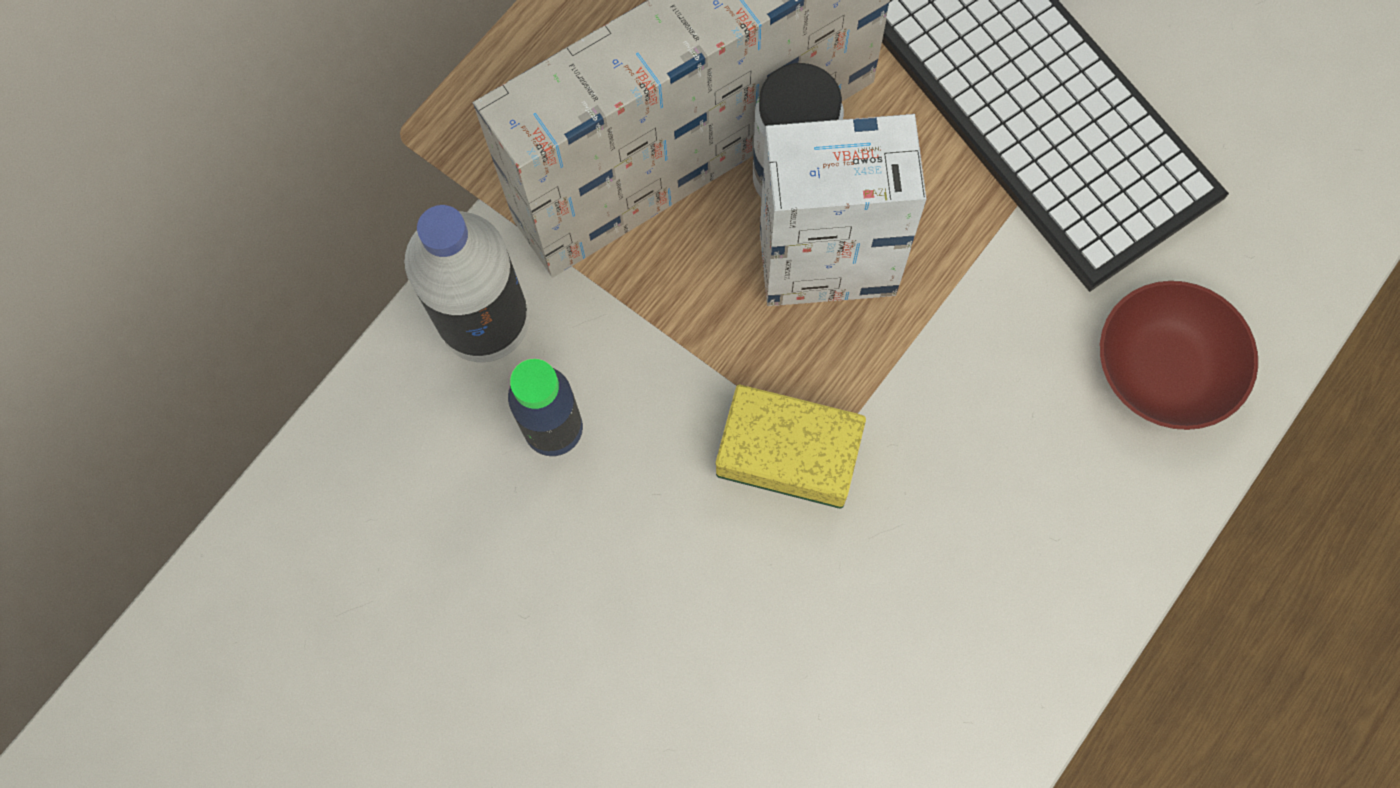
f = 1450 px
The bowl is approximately 10.9 cm in width.
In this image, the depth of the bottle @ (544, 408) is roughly 94.9 cm.
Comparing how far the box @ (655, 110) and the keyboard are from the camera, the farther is the keyboard.
